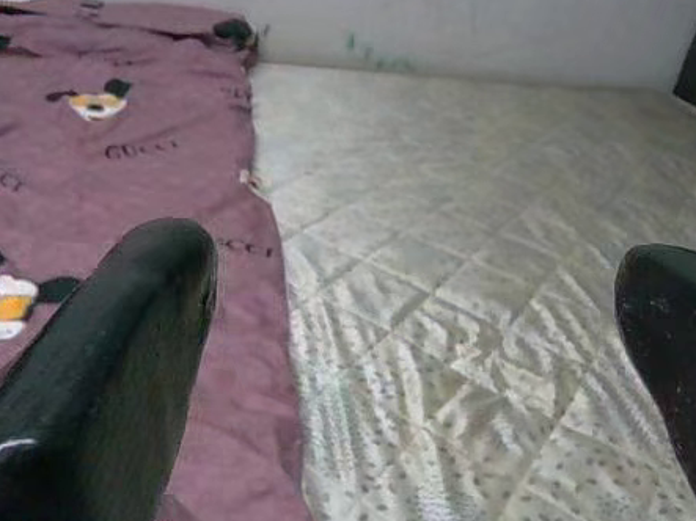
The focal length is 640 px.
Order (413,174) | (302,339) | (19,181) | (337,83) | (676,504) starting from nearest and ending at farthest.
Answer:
(676,504) < (302,339) < (19,181) < (413,174) < (337,83)

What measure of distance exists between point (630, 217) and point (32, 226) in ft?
2.667

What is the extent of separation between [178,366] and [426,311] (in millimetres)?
627

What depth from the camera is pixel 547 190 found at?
0.992 metres

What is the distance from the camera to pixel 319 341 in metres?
0.644

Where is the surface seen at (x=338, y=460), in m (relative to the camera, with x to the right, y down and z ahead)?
(-0.007, 0.163, 0.534)

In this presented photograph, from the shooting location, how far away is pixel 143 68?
106.5 centimetres

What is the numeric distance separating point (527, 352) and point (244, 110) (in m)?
0.597

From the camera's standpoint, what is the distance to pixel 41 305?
60.6 centimetres

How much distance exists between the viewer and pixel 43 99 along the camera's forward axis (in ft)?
3.058

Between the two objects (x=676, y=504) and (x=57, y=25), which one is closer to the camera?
(x=676, y=504)

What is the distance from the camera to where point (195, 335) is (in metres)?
0.097

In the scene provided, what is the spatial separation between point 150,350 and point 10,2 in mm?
1267

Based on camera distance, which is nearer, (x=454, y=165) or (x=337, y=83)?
(x=454, y=165)

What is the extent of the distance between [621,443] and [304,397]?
0.959 feet

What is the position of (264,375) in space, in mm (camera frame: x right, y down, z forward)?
(-72, 100, 569)

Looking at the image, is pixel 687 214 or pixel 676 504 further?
pixel 687 214

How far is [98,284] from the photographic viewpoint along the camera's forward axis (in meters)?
0.079

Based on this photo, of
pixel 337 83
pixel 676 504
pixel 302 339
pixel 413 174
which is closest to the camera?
pixel 676 504

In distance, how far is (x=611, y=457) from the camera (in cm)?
56.9

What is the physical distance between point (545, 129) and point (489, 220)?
1.391 ft

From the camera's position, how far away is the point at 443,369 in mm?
635

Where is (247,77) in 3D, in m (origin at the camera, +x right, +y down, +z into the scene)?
(-0.191, -0.348, 1.205)
